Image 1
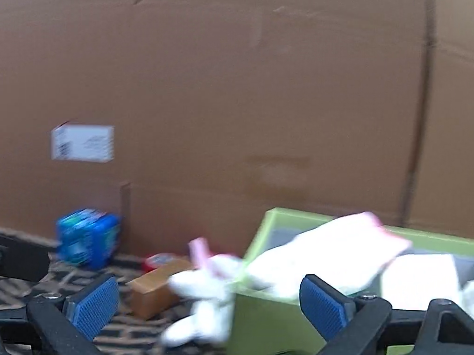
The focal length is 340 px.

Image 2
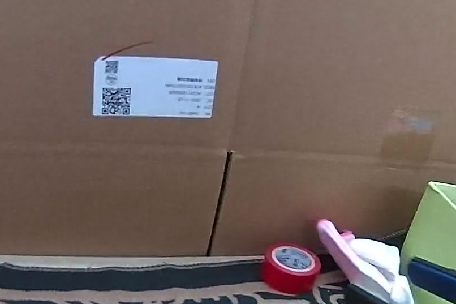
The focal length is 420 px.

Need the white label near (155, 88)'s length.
Maybe 8.3cm.

